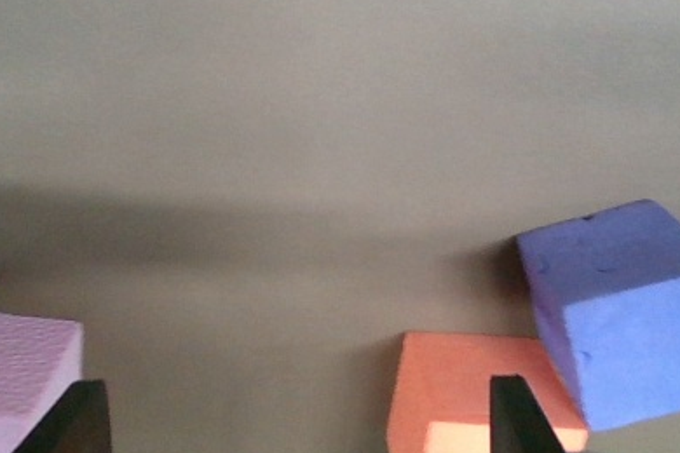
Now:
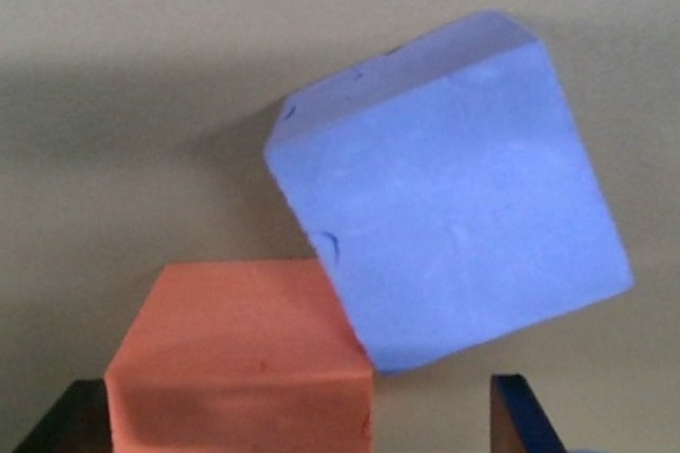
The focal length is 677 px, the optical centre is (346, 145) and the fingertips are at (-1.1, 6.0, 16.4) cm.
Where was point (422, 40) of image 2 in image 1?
[614, 218]
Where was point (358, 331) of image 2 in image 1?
[584, 405]
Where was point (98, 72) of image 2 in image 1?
[393, 209]
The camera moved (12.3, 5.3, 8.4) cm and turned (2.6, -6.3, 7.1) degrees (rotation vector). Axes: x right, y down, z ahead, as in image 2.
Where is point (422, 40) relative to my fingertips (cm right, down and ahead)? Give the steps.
Same point in image 1: (614, 218)
Lens distortion: small
With the camera's turn undone = (614, 218) rotated by (-2.6, 6.3, -7.1) degrees = (715, 213)
Disparity in x = 715 - 422 = 293 px
Pixels from centre = 715 - 346 = 369 px
Depth = (focal length * move right - pixels from centre * move ahead) / disparity = (677 * 12.3 - 369 * 8.4) / 293 = (8327.1 - 3099.6) / 293 = 5227.5 / 293 = 17.8 cm
Right of the camera = (x - centre x) * depth / focal length = (422 - 346) * 17.8 / 677 = 2.0 cm
Down from the camera = (y - centre y) * depth / focal length = (40 - 145) * 17.8 / 677 = -2.8 cm
Offset = (right, down, depth) - fingertips = (2.0, -2.8, 17.8) - (-1.1, 6.0, 16.4) = (3.1, -8.8, 1.4) cm
Between the fingers? no
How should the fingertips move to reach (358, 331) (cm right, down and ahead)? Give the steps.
Same point in image 1: (584, 405)
Lens distortion: small
With the camera's turn undone = (584, 405) rotated by (-2.6, 6.3, -7.1) degrees = (712, 416)
Disparity in x = 712 - 358 = 354 px
Pixels from centre = 712 - 346 = 366 px
Depth = (focal length * move right - pixels from centre * move ahead) / disparity = (677 * 12.3 - 366 * 8.4) / 354 = (8327.1 - 3074.4) / 354 = 5252.7 / 354 = 14.8 cm
Right of the camera = (x - centre x) * depth / focal length = (358 - 346) * 14.8 / 677 = 0.3 cm
Down from the camera = (y - centre y) * depth / focal length = (331 - 145) * 14.8 / 677 = 4.1 cm
Offset = (right, down, depth) - fingertips = (0.3, 4.1, 14.8) - (-1.1, 6.0, 16.4) = (1.4, -1.9, -1.6) cm
Between the fingers? no
